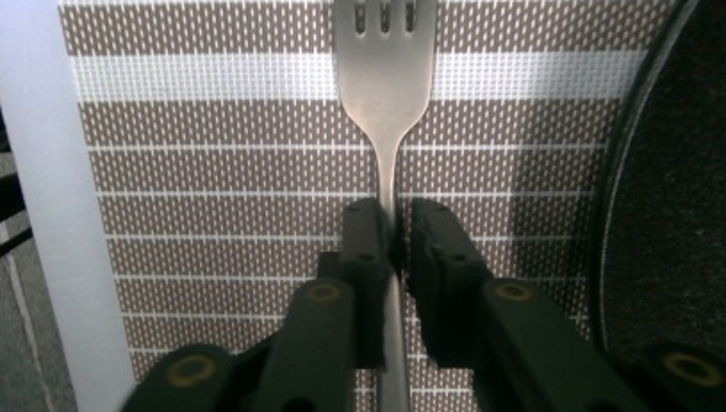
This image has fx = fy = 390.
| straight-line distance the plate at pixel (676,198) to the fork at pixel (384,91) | 3 inches |
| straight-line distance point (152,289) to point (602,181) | 5 inches |
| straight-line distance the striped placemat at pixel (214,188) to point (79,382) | 3 inches |
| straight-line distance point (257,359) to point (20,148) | 4 inches |
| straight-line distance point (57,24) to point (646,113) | 5 inches |
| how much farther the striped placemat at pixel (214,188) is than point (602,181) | 1 inch |
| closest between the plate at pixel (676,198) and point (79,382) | the plate at pixel (676,198) |
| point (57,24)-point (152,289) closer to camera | point (57,24) |
